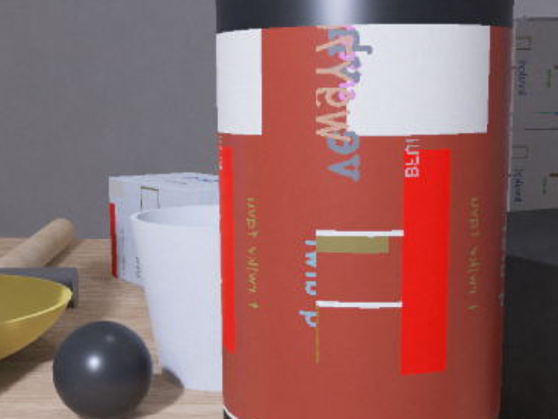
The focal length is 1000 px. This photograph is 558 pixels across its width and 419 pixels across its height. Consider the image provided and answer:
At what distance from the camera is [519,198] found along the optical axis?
1.988ft

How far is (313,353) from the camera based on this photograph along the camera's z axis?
276 millimetres

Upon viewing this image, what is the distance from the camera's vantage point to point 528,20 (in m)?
0.59

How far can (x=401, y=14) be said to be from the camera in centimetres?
26.3

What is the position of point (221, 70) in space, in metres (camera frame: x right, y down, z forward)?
(-0.017, -0.040, 0.294)

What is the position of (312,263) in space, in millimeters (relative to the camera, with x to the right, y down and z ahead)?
(9, 15, 274)

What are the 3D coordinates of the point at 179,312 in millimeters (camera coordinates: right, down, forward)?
(-46, 47, 458)

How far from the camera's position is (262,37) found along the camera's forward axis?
275mm

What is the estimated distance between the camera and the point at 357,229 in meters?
0.27

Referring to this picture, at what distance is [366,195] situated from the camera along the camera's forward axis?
0.27 m

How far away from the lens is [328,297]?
273 mm

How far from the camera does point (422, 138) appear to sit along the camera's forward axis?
0.27 m

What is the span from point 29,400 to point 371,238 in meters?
0.24
